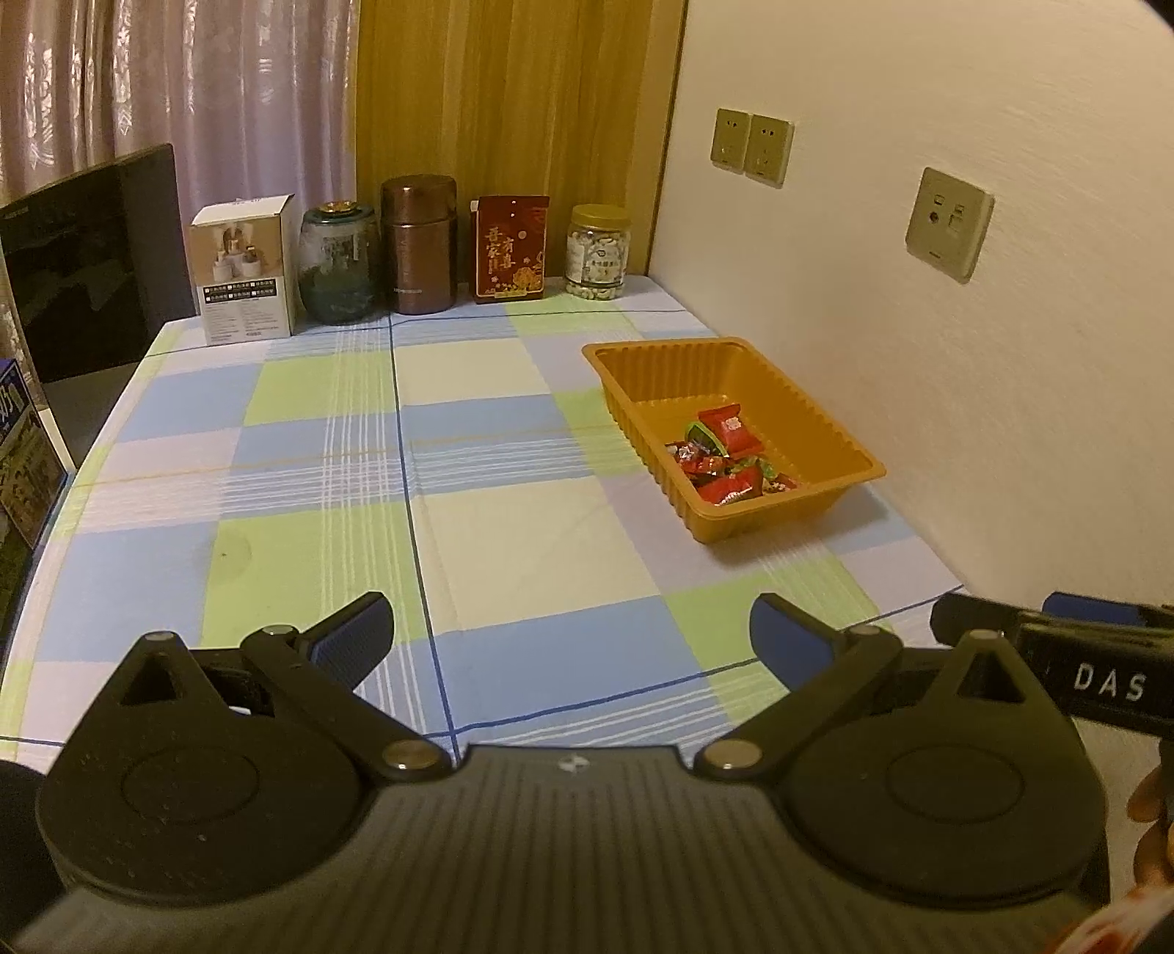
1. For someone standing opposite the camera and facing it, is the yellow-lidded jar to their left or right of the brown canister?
Left
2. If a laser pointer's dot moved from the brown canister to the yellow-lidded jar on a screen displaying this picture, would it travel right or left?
Right
